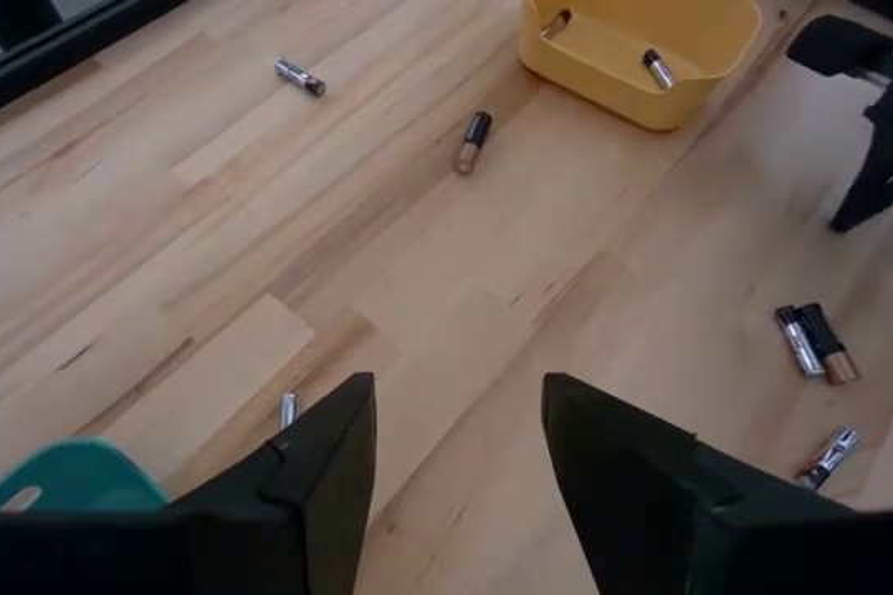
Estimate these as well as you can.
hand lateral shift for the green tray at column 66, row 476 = 6.4 inches left
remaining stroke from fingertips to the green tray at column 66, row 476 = 3.8 inches
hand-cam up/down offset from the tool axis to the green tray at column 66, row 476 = 3.8 inches down
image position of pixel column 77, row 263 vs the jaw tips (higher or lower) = higher
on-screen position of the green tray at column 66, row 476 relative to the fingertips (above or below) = below
